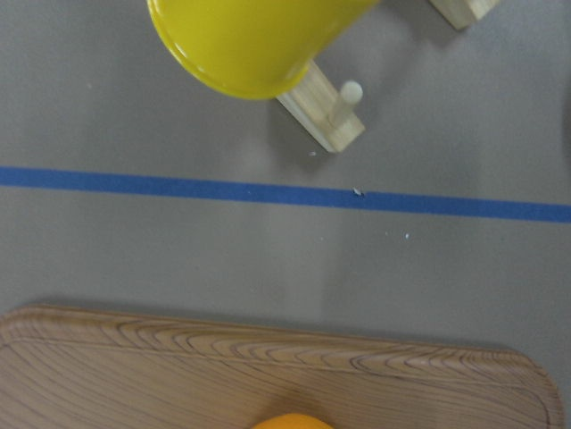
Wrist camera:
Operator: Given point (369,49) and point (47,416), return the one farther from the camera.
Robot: Point (369,49).
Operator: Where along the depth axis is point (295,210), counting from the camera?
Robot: 22.2 centimeters.
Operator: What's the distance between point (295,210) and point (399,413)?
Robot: 11.5 centimeters.
